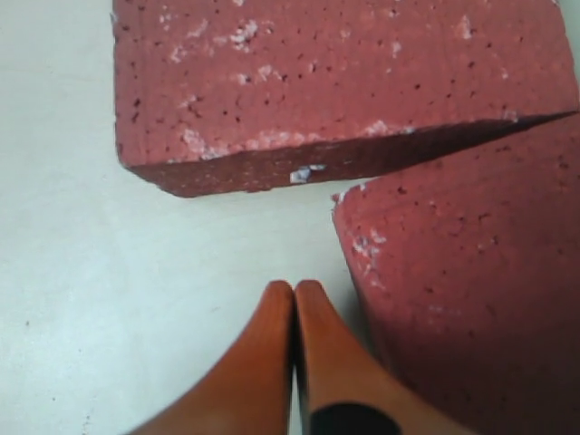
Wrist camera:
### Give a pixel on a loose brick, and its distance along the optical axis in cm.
[471, 300], 10.5 cm

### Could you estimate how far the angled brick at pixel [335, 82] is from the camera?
12.6 cm

